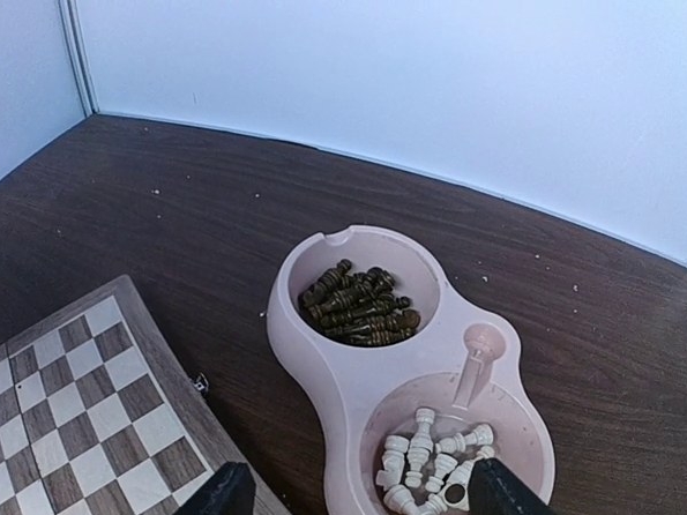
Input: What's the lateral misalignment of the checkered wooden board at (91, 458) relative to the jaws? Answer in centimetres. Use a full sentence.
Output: With respect to the gripper tips, the lateral displacement of the checkered wooden board at (91, 458) is 18.7 centimetres left.
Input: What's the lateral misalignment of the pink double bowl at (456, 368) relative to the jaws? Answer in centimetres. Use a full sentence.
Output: With respect to the gripper tips, the lateral displacement of the pink double bowl at (456, 368) is 6.7 centimetres right.
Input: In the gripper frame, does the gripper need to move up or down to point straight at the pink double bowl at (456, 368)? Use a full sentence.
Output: To aim directly at the pink double bowl at (456, 368), the end effector must shift, in its own frame, down.
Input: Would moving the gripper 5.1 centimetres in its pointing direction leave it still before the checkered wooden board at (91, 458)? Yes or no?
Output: Yes.
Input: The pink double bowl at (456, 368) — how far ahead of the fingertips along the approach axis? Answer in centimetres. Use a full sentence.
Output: Moving straight along its axis, the tool tip reaches the level of the pink double bowl at (456, 368) after 14.9 centimetres.
